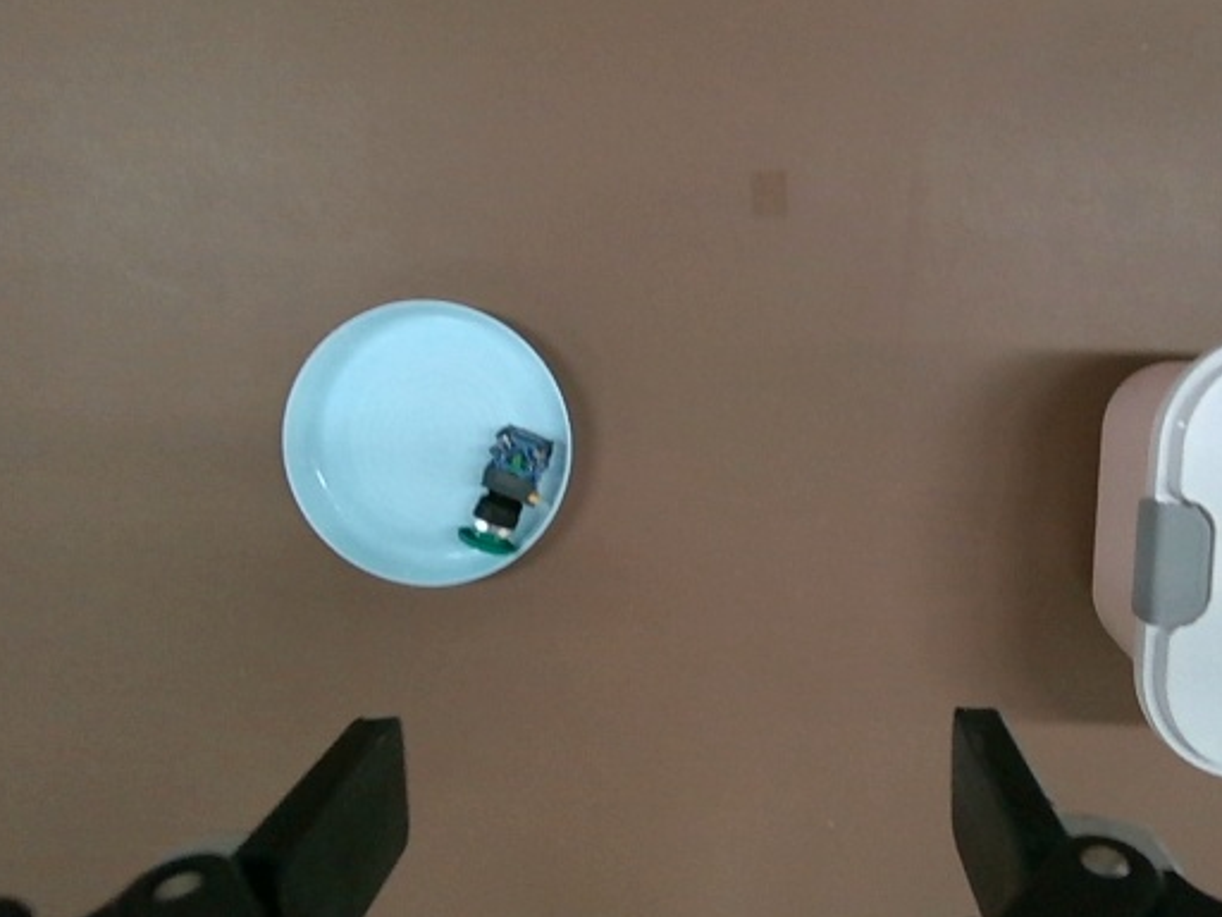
blue plate (x, y) = (366, 488)
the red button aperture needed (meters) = not visible
